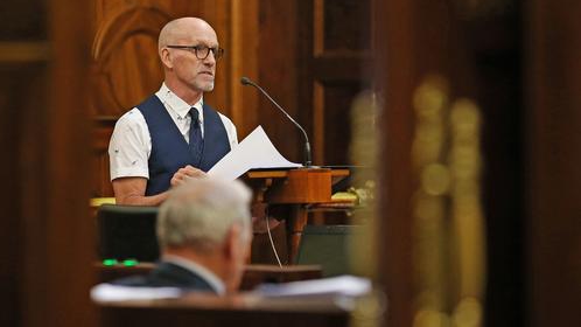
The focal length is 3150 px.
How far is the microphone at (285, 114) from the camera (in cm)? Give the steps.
Opposite edges: (244, 76), (312, 165)
Physical span across the line of sight ≈ 38.3 cm
Apparent span = √((312 - 244)² + (165 - 76)²) = 112 px
Distance from the camera = focal length · physical span / apparent span = 3150 · 38.3 / 112 = 1077.2 cm
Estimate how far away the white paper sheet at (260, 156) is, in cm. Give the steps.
Opposite edges: (212, 175), (262, 127)
Physical span across the line of sight ≈ 21.9 cm
Apparent span = √((262 - 212)² + (175 - 127)²) = 69 px
Distance from the camera = focal length · physical span / apparent span = 3150 · 21.9 / 69 = 999.8 cm
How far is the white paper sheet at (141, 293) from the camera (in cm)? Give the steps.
Opposite edges: (90, 291), (180, 296)
Physical span across the line of sight ≈ 13.7 cm
Apparent span = √((180 - 90)² + (296 - 291)²) = 90 px
Distance from the camera = focal length · physical span / apparent span = 3150 · 13.7 / 90 = 479.5 cm
